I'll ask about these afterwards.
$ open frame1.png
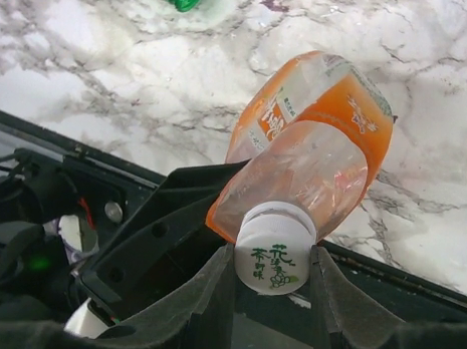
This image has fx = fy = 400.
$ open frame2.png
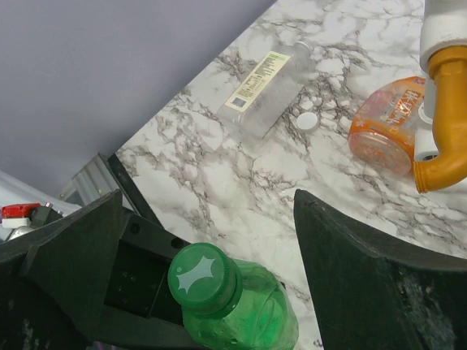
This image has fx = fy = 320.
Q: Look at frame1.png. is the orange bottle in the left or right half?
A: right
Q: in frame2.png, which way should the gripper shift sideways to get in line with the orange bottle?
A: right
